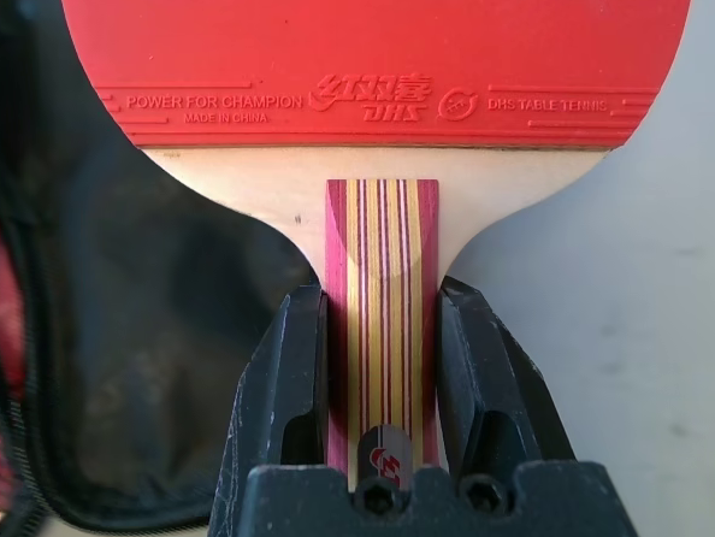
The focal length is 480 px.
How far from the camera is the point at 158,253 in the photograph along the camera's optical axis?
0.163 m

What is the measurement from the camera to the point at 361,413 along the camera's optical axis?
0.106 m

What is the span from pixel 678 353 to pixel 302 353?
5.46 inches

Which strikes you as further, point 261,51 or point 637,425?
point 637,425

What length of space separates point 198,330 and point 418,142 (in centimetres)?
9.8

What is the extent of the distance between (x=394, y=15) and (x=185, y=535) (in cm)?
15.5

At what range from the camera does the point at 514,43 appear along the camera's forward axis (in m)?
0.096

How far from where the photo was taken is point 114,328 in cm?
15.6

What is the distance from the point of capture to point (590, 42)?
0.316 ft

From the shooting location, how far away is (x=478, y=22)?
94mm

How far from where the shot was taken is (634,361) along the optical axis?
6.29 inches

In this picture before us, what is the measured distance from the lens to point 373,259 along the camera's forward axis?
0.102 m

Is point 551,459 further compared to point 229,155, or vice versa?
point 229,155

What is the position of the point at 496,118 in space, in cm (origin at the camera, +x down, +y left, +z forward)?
(-3.2, -2.9, 10.0)

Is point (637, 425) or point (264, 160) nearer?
point (264, 160)

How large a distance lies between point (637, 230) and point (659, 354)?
44mm

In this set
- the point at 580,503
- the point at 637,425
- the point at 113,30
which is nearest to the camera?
the point at 580,503

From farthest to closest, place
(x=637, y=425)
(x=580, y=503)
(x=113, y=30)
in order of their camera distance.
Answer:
(x=637, y=425)
(x=113, y=30)
(x=580, y=503)

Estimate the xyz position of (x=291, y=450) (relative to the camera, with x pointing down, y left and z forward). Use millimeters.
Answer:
(28, 10, 74)

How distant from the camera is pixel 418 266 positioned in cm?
10.3

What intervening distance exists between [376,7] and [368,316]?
62 mm

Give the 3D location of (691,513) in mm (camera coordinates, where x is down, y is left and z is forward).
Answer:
(75, -103, 149)

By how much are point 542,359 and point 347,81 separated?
11.4 centimetres
